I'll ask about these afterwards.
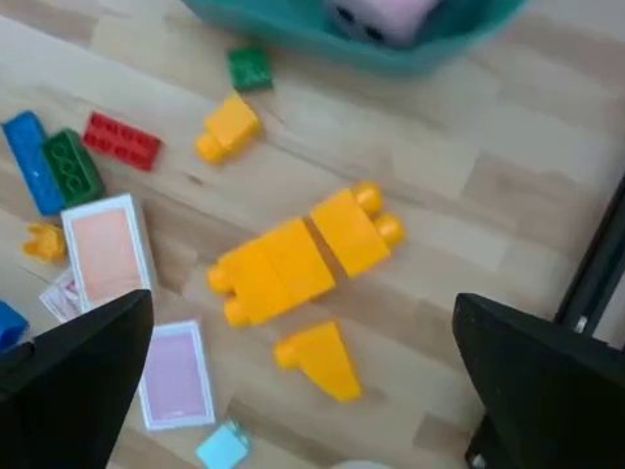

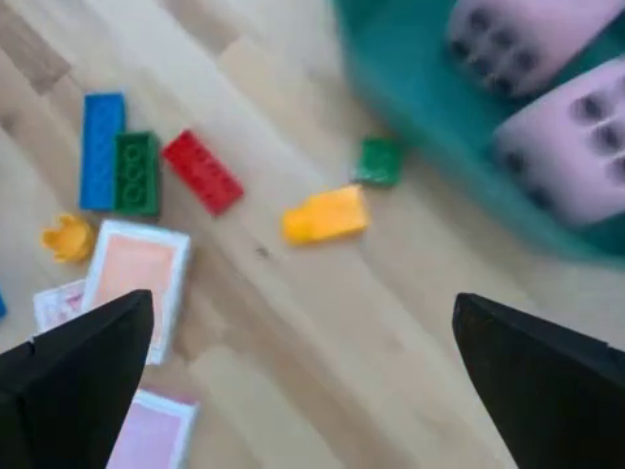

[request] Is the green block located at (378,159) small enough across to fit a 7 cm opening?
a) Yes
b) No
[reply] a
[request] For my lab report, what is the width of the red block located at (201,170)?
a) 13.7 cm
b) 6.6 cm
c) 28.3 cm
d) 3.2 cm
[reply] d
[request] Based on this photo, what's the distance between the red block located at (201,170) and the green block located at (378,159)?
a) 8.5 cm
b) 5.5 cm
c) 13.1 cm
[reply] c
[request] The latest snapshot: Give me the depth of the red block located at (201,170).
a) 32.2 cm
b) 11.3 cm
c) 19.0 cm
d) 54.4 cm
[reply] a
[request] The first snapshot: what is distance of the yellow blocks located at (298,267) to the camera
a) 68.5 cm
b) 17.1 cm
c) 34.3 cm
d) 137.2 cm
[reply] c
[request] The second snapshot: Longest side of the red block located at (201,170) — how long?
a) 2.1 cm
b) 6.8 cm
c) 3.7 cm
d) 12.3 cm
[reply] b
